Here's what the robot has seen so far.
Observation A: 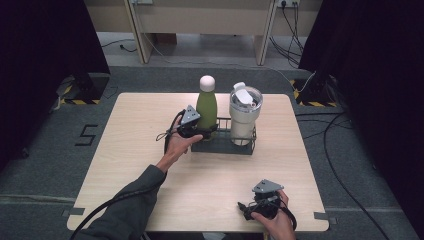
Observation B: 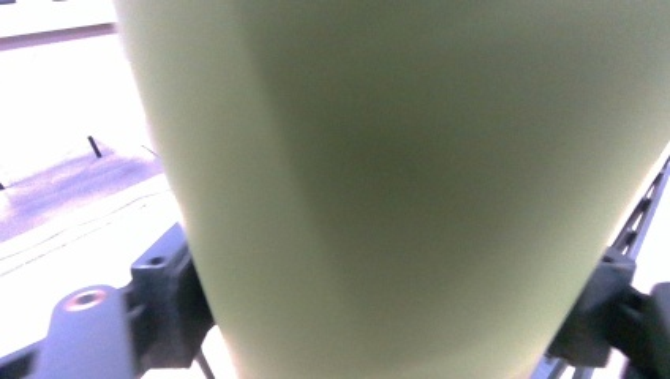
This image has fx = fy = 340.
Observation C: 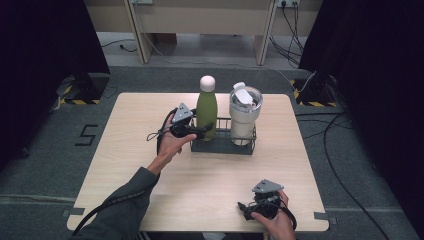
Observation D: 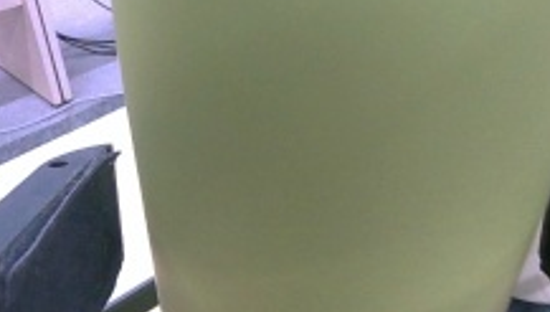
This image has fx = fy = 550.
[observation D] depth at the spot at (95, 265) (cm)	9
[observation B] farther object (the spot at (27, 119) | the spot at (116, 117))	spot at (116, 117)
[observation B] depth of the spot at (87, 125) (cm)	128
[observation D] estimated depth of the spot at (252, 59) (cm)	6
